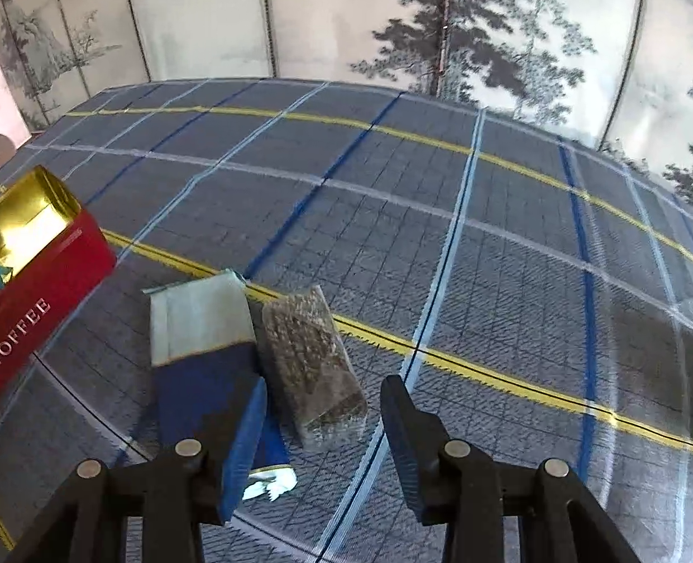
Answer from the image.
camera-nearest of the spot at (x=214, y=24) and the blue plaid tablecloth at (x=440, y=218)	The blue plaid tablecloth at (x=440, y=218).
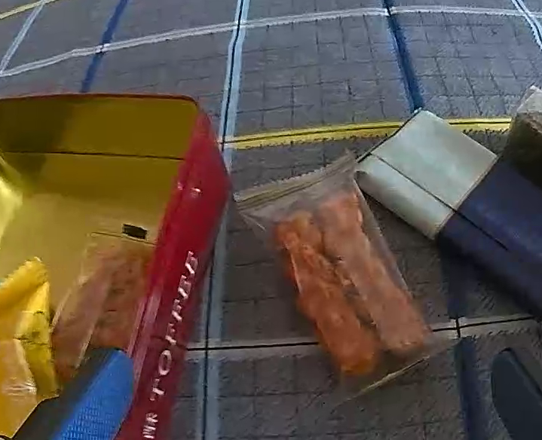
camera-nearest of the spot at (x=123, y=22) and the orange snack bag at (x=345, y=281)	The orange snack bag at (x=345, y=281).
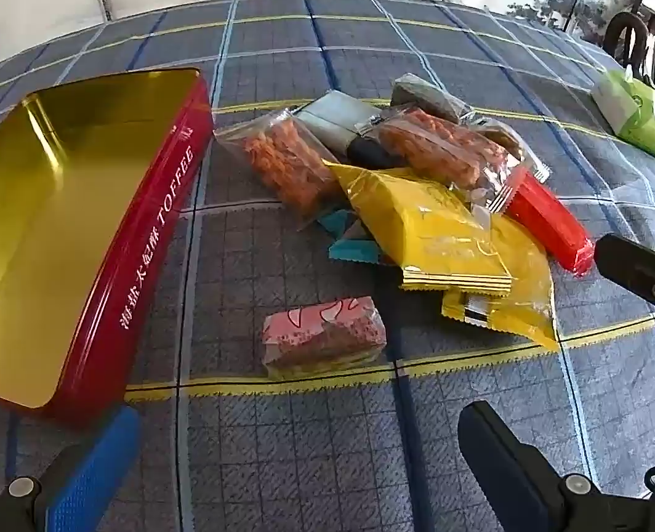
camera-nearest of the small pink packet at (x=324, y=335) and the red packet at (x=548, y=221)	The small pink packet.
